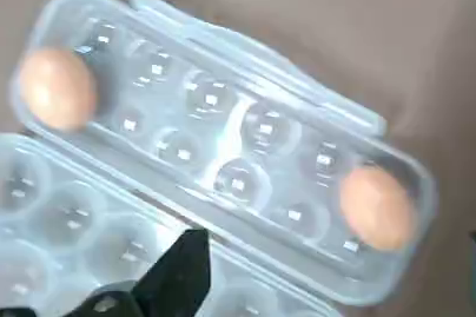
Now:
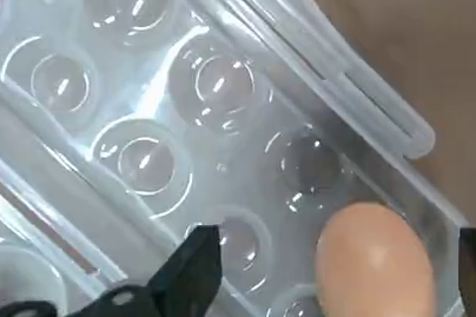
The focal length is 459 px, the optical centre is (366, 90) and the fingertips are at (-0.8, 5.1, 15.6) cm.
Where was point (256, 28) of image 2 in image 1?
[278, 93]
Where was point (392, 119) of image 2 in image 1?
[359, 117]
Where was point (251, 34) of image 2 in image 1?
[277, 97]
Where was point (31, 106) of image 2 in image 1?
[170, 169]
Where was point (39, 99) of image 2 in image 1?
[173, 163]
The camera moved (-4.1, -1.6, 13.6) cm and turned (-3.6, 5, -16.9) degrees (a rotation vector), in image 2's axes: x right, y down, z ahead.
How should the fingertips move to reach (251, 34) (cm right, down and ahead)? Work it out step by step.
Match in image 1: (277, 97)
Lens distortion: small, but the point shifts too little to triangulate reliably
Estimated depth ≈ 17.6 cm
Right of the camera = (x − centre x) × depth ÷ focal length = (251 − 366) × 17.6 ÷ 459 = -4.4 cm
Down from the camera = (y − centre y) × depth ÷ focal length = (34 − 90) × 17.6 ÷ 459 = -2.1 cm
Offset = (right, down, depth) − fingertips = (-4.4, -2.1, 17.6) − (-0.8, 5.1, 15.6) = (-3.6, -7.2, 2.0) cm
Is that point where the fingertips would close? no
